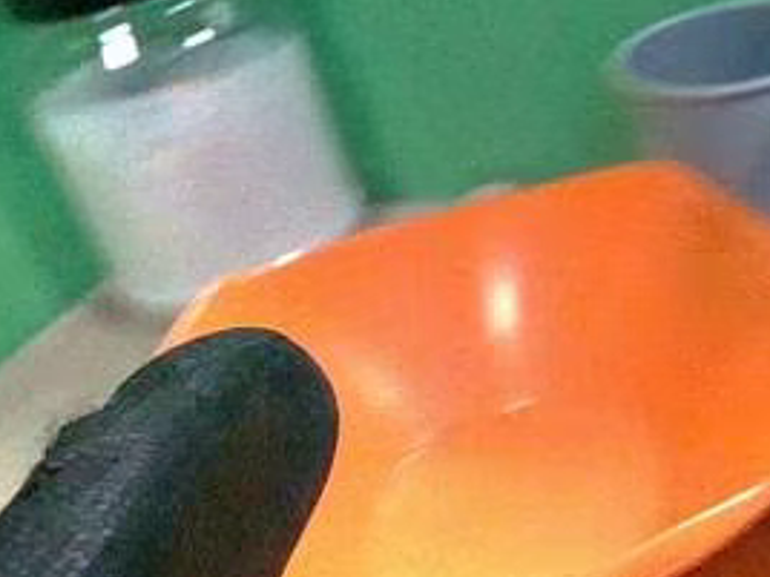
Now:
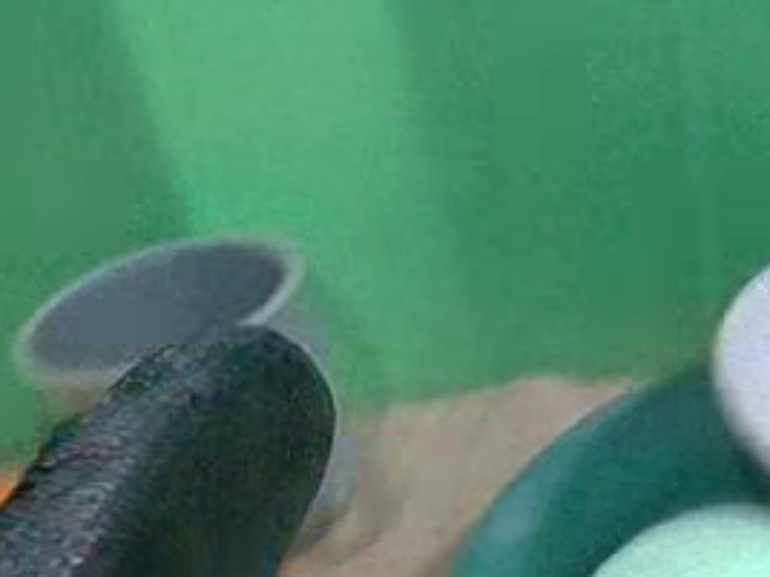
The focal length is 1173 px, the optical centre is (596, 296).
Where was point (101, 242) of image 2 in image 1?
[667, 2]
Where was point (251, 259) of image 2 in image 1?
out of view
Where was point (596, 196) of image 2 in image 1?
out of view
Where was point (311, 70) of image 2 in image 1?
out of view
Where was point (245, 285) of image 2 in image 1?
out of view
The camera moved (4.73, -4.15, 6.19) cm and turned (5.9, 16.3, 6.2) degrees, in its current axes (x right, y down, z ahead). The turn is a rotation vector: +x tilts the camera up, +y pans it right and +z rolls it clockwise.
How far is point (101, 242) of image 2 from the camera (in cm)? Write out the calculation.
Match in image 1: (667, 2)
Lens distortion: small
With the camera's turn undone = (667, 2) rotated by (-5.9, -16.3, -6.2) degrees = (305, 134)
Disparity in x = 305 - 101 = 204 px
Pixels from centre = 305 - 596 = -291 px
Depth = (focal length · move right - pixels from centre · move ahead) / disparity = (1173 · 4.73 - (-291) · 6.19) / 204 = (5548.29 - (-1801.29)) / 204 = 7349.58 / 204 = 36.0 cm
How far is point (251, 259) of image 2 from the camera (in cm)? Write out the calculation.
Match in image 1: out of view, so can't triangulate
Estimated depth ≈ 33.7 cm
